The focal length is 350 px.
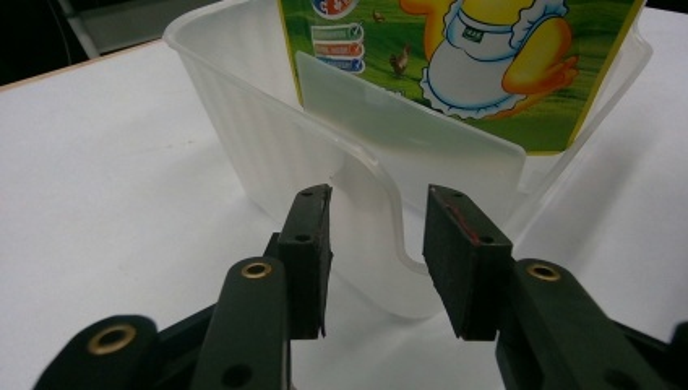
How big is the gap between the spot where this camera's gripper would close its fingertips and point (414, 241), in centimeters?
7.4

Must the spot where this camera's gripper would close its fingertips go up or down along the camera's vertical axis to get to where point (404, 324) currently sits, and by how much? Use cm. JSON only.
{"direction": "down", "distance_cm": 4.6}

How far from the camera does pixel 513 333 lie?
2.72 inches

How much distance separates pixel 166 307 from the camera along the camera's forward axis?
0.15m

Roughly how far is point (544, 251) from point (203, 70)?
0.567 feet

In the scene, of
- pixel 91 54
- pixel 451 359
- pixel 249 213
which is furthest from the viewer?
pixel 91 54

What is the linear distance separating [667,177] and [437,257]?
202mm

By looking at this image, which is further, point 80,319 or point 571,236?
point 571,236

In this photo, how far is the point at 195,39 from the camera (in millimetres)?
164

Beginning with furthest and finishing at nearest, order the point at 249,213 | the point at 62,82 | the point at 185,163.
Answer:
the point at 62,82 > the point at 185,163 > the point at 249,213

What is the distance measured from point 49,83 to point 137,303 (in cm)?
26.6

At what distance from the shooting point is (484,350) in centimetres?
13.9

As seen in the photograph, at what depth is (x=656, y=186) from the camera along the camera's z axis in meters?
0.20

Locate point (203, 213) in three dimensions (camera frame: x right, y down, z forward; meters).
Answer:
(-0.078, 0.010, 0.194)

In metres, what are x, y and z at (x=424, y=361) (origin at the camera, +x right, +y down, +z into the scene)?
(0.031, 0.065, 0.137)

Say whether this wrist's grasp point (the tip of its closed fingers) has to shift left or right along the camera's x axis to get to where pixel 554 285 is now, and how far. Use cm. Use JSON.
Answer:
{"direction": "right", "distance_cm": 2.9}

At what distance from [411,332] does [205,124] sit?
0.20 metres

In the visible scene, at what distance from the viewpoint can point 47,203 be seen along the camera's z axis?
0.20 m

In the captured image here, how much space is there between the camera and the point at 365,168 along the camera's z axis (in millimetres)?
84

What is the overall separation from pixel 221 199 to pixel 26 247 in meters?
0.10

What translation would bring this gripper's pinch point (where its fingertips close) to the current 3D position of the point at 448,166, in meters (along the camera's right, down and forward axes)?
(0.040, -0.021, 0.054)

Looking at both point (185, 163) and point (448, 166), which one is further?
point (185, 163)

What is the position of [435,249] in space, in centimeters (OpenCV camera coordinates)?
(2.4, 1.4, 9.4)

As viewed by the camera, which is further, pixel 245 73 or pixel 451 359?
pixel 245 73

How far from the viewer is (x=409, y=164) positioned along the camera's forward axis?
18.2 centimetres

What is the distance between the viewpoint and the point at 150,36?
55.76 inches

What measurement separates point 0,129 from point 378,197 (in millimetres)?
315
